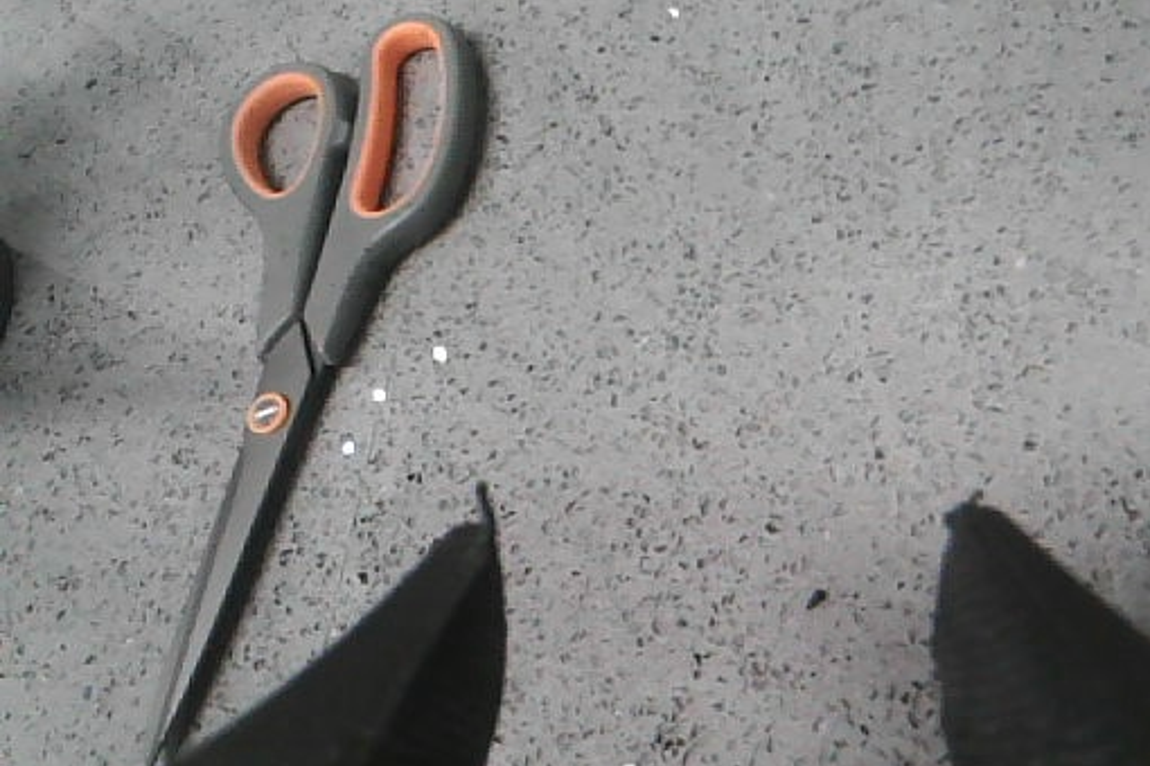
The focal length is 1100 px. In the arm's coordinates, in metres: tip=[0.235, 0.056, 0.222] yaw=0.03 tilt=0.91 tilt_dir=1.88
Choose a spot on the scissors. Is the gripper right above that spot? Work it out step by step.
Scissors: at (339, 235)
Going straight down, the gripper lands at: (930, 725)
Gap right in the picture ≈ -0.135 m
Gap up in the picture ≈ 0.126 m
Picture right, in the arm's axes = (cos(yaw), sin(yaw)) = (cos(0.03), sin(0.03)) = (1.000, 0.030)
Picture up, in the arm's axes = (-sin(yaw), cos(yaw)) = (-0.030, 1.000)
Move = gap right × picture right + gap up × picture up = -0.135 × (1.000, 0.030) + 0.126 × (-0.030, 1.000) = (-0.139, 0.122) m
New position = tip + move = (0.235, 0.056) + (-0.139, 0.122) = (0.096, 0.178) m
Distance to move = √((-0.139)² + 0.122²) = 0.185 m
Lined up (within 0.02 m)? 0.185 ≥ 0.02, so no
